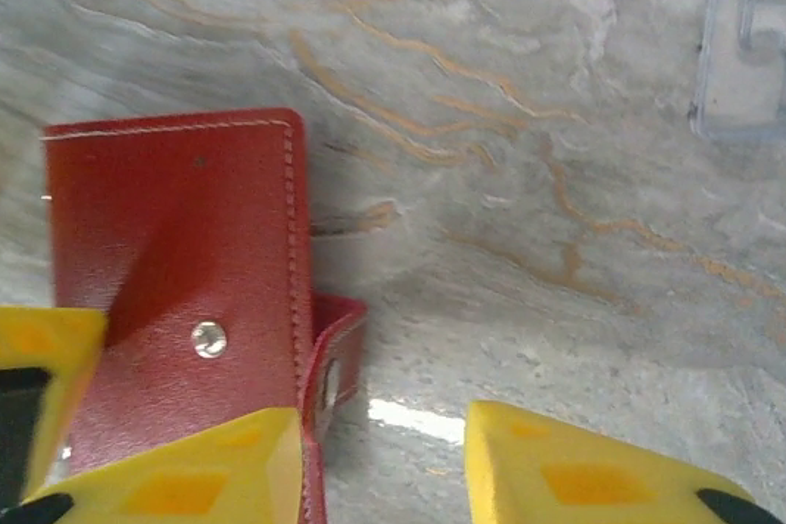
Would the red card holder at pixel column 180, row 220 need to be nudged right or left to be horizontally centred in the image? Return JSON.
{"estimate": "right"}
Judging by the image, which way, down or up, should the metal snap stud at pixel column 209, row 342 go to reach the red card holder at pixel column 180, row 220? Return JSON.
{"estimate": "up"}
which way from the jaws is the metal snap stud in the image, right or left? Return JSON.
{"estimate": "left"}
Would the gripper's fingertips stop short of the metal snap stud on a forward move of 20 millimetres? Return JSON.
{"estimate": true}
